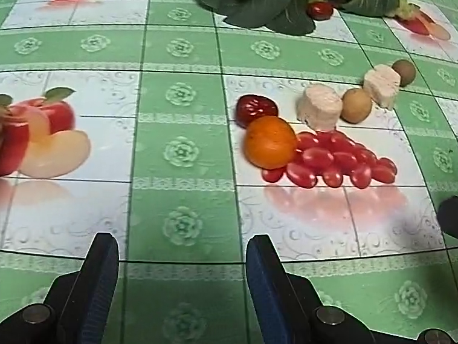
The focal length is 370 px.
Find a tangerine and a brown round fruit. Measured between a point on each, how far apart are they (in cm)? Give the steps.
Tangerine: pixel (270, 139), depth ≈ 20.1 cm
Brown round fruit: pixel (404, 68), depth ≈ 26.2 cm
Difference across the image ≈ 15.0 cm
Depth difference = 26.2 − 20.1 = 6.1 cm
Total distance = √(difference across the image² + depth difference²) = √(15.0² + 6.1²) = 16.2 cm
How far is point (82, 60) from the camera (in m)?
0.27
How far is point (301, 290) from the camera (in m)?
0.09
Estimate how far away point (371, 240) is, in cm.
18.9
